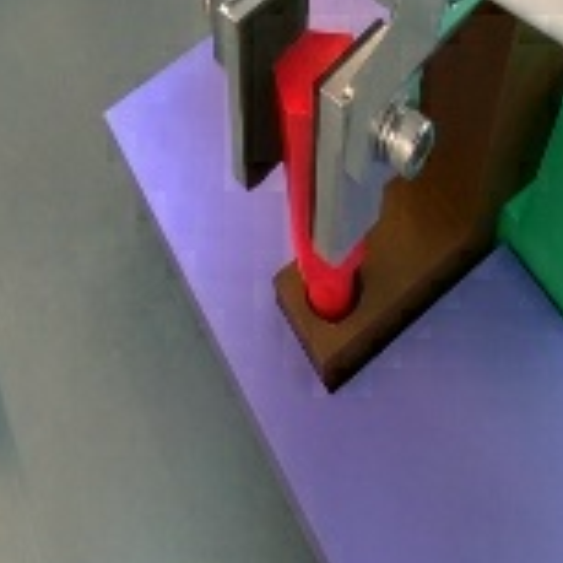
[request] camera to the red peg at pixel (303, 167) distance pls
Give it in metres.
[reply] ~0.142 metres
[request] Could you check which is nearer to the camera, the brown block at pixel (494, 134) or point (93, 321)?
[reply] the brown block at pixel (494, 134)
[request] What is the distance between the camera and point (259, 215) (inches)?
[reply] ~8.5 inches
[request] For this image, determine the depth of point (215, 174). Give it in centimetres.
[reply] ~22.4 centimetres
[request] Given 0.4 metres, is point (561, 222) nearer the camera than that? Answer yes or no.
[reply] yes
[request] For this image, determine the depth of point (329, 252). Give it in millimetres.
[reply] ~144 millimetres
